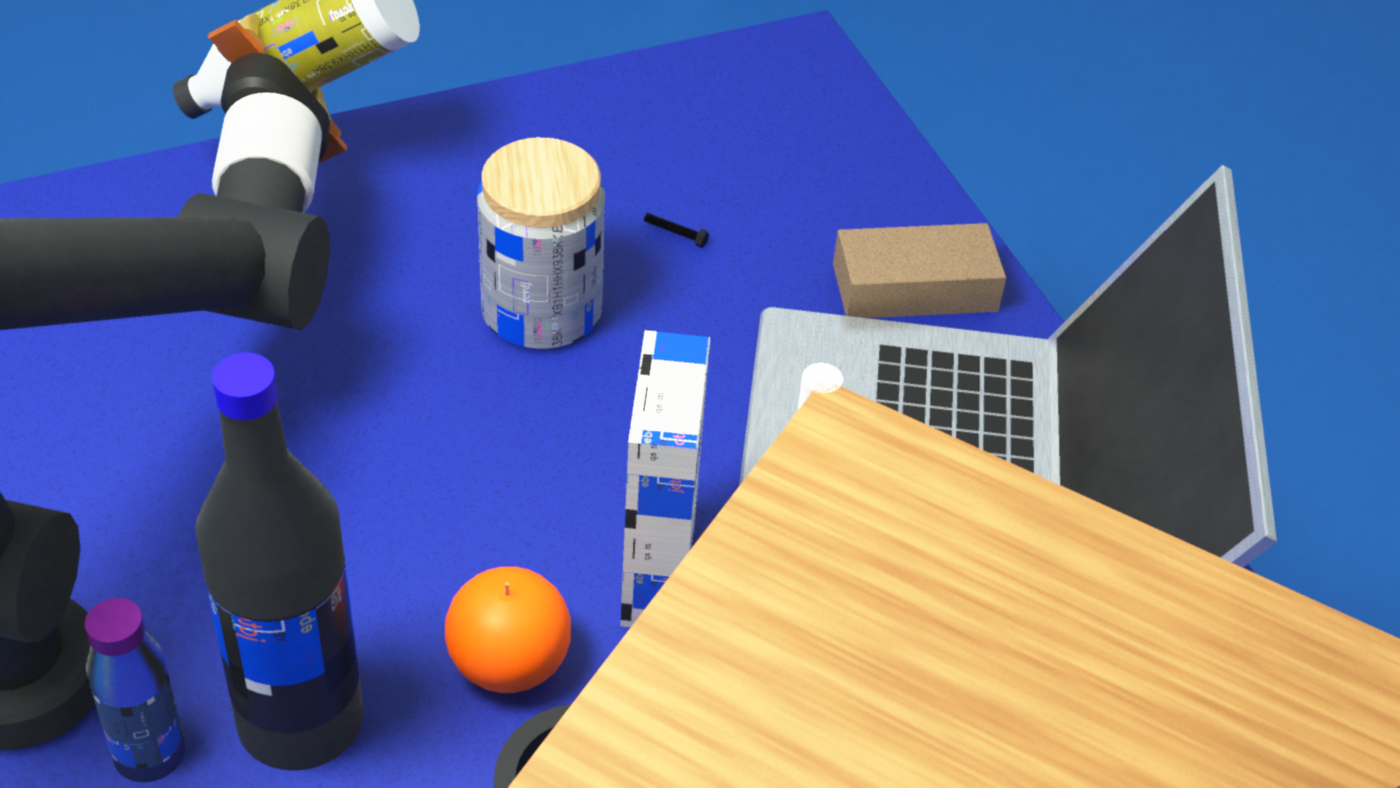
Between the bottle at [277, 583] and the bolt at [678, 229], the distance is 0.6 m.
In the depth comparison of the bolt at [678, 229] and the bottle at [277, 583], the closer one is the bottle.
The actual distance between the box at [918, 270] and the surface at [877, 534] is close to 0.9 m.
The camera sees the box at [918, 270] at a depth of 1.4 m.
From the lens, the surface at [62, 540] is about 1.1 m away.
